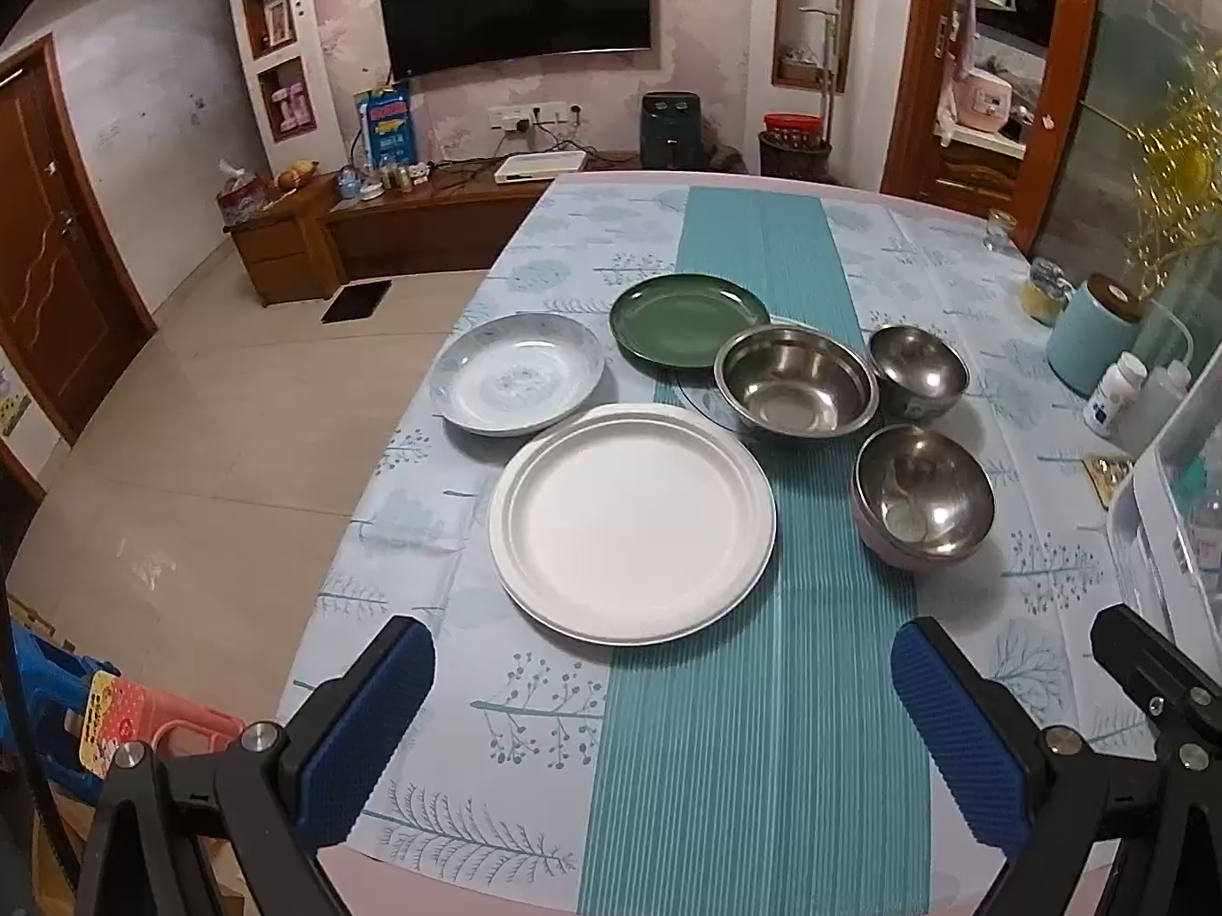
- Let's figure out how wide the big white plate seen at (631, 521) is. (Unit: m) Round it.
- Roughly 0.22 m
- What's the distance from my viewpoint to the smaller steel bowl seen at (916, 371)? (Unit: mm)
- Roughly 500 mm
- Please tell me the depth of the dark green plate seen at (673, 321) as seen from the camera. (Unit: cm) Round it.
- Roughly 59 cm
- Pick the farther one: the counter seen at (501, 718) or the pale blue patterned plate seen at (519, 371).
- The pale blue patterned plate
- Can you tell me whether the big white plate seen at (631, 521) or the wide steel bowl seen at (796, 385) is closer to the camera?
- The big white plate
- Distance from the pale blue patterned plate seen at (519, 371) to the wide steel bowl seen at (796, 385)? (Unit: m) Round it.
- Roughly 0.28 m
